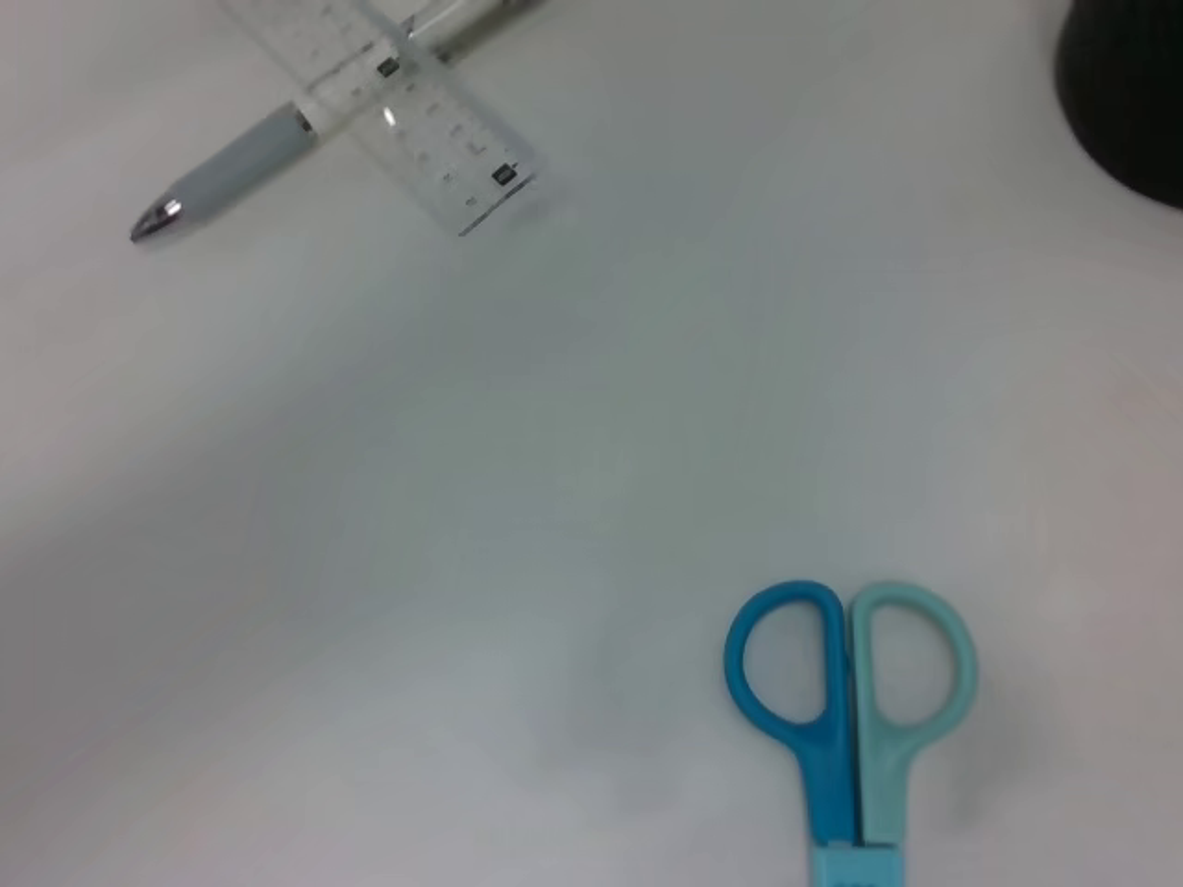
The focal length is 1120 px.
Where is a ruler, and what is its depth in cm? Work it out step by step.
Pixel: (396, 121)
Opposite edges: (340, 128), (419, 44)
Size in the image = √((419 - 340)² + (128 - 44)²) = 115 px
Real size ≈ 3.0 cm
Distance from the camera = focal length × real size / size in the image = 1120 × 3.0 / 115 = 29.2 cm
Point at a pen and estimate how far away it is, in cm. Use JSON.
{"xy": [231, 178], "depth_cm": 29.6}
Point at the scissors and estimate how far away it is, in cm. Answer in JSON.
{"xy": [849, 712], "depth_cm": 23.8}
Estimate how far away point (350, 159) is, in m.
0.300
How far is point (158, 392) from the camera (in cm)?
28.6
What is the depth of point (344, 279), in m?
0.289
